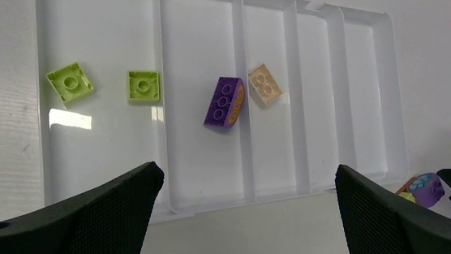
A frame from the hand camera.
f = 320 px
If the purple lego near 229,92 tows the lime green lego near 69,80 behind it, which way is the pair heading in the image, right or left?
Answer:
right
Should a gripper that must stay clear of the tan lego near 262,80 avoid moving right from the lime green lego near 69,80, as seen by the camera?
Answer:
yes
